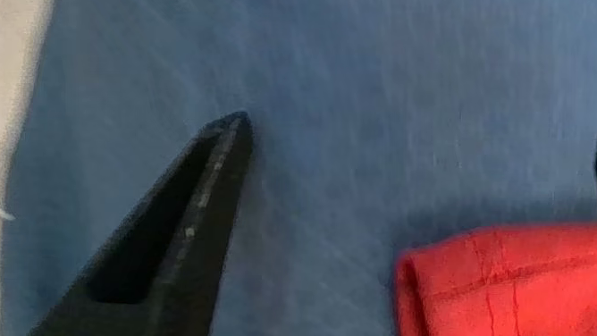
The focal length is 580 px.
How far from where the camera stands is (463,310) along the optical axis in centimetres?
14.5

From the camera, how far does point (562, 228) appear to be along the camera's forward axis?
145mm

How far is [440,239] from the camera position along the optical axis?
0.153 metres

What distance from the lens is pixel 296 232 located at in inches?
5.91

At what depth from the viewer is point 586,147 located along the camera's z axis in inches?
5.84

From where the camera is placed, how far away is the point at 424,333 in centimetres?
14.7

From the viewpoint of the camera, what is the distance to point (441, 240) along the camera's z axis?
0.498 feet

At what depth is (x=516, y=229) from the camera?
146 mm
